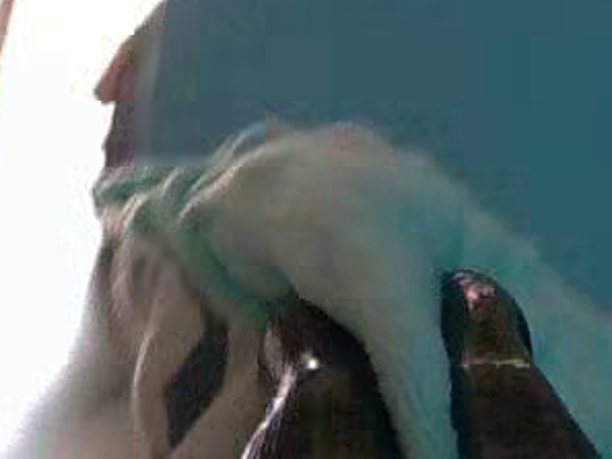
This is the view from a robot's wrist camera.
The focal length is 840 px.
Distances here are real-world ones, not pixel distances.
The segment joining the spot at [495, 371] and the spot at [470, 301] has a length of 11 mm.
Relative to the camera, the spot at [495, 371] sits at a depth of 69 mm.
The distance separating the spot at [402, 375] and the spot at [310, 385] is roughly 8 mm.
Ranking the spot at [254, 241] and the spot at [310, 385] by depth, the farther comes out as the spot at [254, 241].
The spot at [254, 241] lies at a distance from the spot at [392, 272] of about 23 mm.
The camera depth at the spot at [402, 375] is 70 mm.
